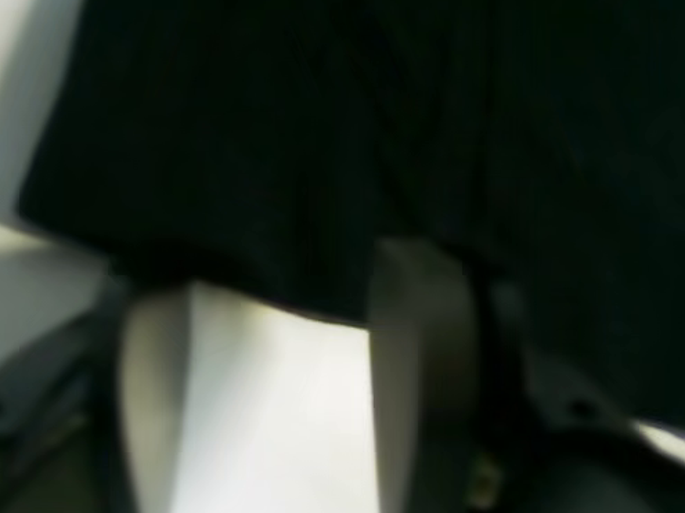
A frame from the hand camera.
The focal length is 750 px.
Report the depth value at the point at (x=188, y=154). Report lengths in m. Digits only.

0.124

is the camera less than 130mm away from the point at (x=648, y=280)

No.

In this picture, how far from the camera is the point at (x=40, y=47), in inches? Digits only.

4.5

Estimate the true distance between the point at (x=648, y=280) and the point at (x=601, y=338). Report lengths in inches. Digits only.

0.8

